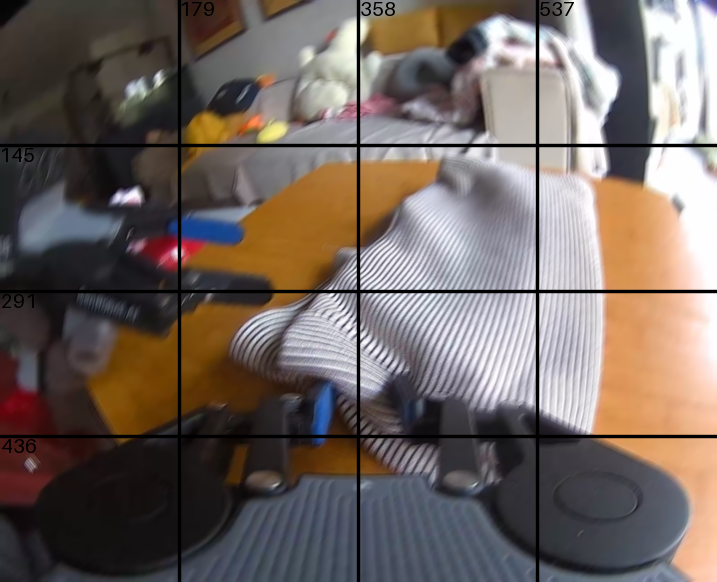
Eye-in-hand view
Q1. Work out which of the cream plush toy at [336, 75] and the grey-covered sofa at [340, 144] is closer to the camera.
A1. The grey-covered sofa.

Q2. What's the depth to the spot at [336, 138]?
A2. 45.1 inches.

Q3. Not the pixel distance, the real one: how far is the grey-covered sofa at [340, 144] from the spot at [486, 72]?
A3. 22.6 inches.

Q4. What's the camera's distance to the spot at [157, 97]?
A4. 79.0 inches.

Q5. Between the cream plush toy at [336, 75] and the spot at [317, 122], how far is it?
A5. 10.7 inches.

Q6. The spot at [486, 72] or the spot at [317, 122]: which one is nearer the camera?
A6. The spot at [486, 72].

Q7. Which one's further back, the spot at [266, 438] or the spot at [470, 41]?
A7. The spot at [470, 41].

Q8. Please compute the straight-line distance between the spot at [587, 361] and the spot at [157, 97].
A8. 124.5 inches.

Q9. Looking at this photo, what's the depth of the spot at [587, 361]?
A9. 6.1 inches.

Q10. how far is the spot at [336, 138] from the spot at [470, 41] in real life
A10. 24.6 inches.

